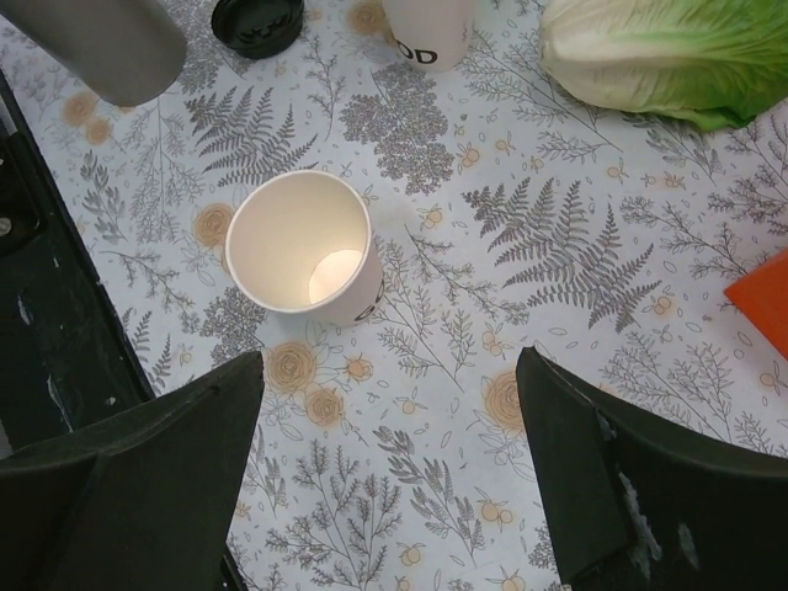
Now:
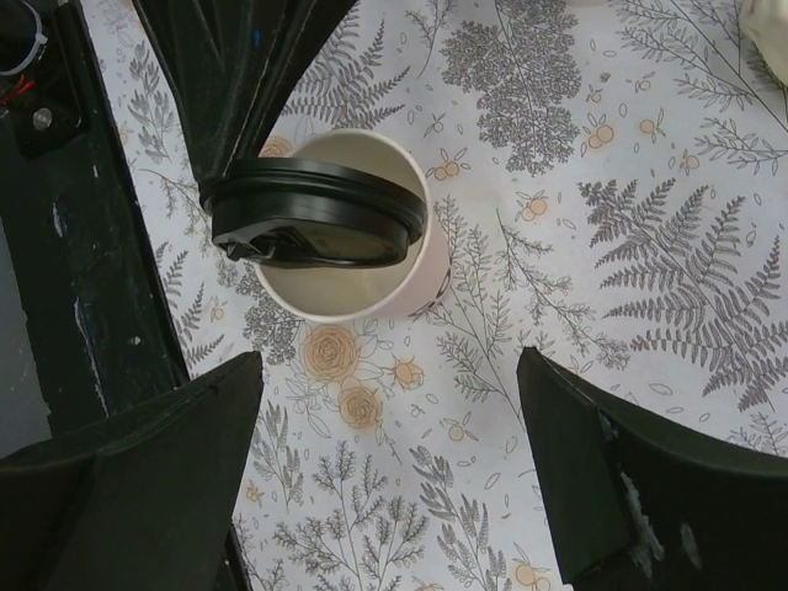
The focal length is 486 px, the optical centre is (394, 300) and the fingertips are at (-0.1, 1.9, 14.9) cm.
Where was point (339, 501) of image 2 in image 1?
[320, 493]
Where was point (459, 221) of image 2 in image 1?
[377, 239]
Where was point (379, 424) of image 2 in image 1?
[343, 416]
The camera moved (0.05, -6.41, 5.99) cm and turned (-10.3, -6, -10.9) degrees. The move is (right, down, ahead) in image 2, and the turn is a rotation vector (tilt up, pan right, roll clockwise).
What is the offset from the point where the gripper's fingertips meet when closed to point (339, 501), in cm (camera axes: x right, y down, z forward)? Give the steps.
In image 1: (320, 493)
Lens distortion: small
With the camera's turn undone = (320, 493) rotated by (10.3, 6, 10.9) degrees = (349, 385)
Shift in y = 385 - 501 = -116 px
Pixels from centre = 385 - 300 = 85 px
Depth = (focal length * move down - pixels from centre * move ahead) / shift = (486 * (-6.41) - 85 * 5.99) / (-116) = (-3115.26 - 509.15) / (-116) = -3624.41 / (-116) = 31.2 cm
Right of the camera = (x - centre x) * depth / focal length = (339 - 394) * 31.2 / 486 = -3.5 cm
Down from the camera = (y - centre y) * depth / focal length = (501 - 300) * 31.2 / 486 = 12.9 cm
From the fingertips = (right, down, depth) - fingertips = (-3.5, 12.9, 31.2) - (-0.1, 1.9, 14.9) = (-3.4, 11.0, 16.3) cm
Is that point where the fingertips would close? no
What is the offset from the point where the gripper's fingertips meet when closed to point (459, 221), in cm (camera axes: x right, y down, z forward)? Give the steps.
In image 1: (377, 239)
Lens distortion: small
With the camera's turn undone = (377, 239) rotated by (10.3, 6, 10.9) degrees = (449, 150)
Shift in y = 150 - 221 = -71 px
Pixels from centre = 150 - 300 = -150 px
Depth = (focal length * move down - pixels from centre * move ahead) / shift = (486 * (-6.41) - (-150) * 5.99) / (-71) = (-3115.26 - (-898.5)) / (-71) = -2216.76 / (-71) = 31.2 cm
Right of the camera = (x - centre x) * depth / focal length = (459 - 394) * 31.2 / 486 = 4.2 cm
Down from the camera = (y - centre y) * depth / focal length = (221 - 300) * 31.2 / 486 = -5.1 cm
From the fingertips = (right, down, depth) - fingertips = (4.2, -5.1, 31.2) - (-0.1, 1.9, 14.9) = (4.3, -7.0, 16.3) cm
Is that point where the fingertips would close? no
